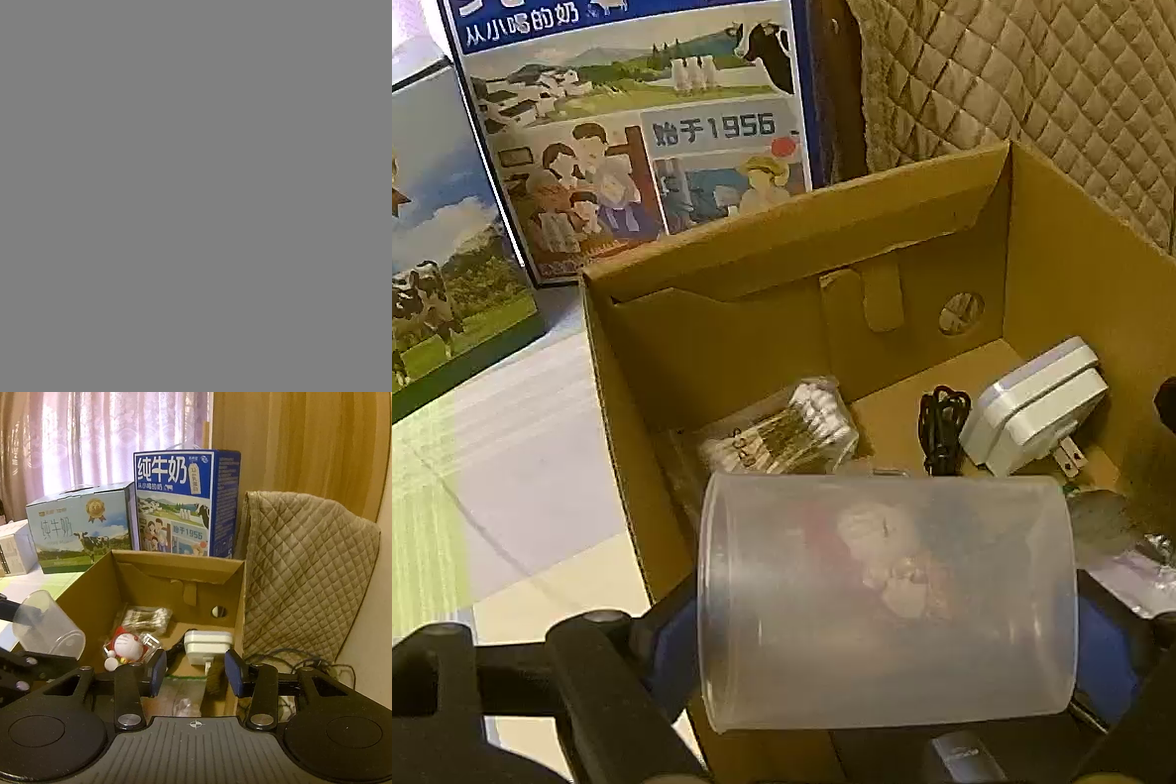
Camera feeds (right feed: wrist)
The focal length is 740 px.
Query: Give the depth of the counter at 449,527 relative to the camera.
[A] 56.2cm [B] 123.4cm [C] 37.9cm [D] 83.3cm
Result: C
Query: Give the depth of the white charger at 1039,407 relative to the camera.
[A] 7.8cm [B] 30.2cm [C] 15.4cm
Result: B
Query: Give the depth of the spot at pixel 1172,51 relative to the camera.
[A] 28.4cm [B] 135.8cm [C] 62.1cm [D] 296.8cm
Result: C
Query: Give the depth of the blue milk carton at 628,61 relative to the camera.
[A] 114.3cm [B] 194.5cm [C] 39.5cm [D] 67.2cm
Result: C
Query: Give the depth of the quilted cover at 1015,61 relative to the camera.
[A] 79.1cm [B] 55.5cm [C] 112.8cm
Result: B
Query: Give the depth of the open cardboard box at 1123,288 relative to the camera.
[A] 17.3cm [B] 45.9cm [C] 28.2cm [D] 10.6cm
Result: C
